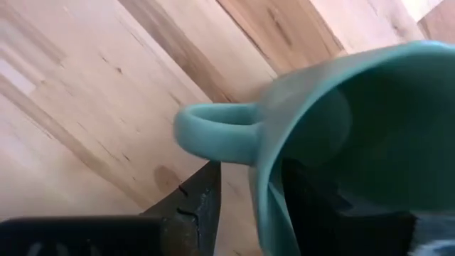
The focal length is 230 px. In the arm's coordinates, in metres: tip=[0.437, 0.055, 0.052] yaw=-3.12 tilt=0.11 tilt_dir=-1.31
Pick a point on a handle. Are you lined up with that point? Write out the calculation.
Handle: at (212, 131)
Where the gripper would land: (254, 167)
Error right in the picture ≈ -0.016 m
Error up in the picture ≈ 0.023 m
Picture right, in the arm's axes = (cos(yaw), sin(yaw)) = (cos(-3.12), sin(-3.12)) = (-1.000, -0.022)
Picture up, in the arm's axes = (-sin(yaw), cos(yaw)) = (0.022, -1.000)
Move = error right × picture right + error up × picture up = -0.016 × (-1.000, -0.022) + 0.023 × (0.022, -1.000) = (0.017, -0.023) m
Goal = tip + move = (0.437, 0.055) + (0.017, -0.023) = (0.454, 0.032) m
Distance to move = √(0.017² + (-0.023)²) = 0.029 m
Lined up (within 0.02 m)? 0.029 ≥ 0.02, so no
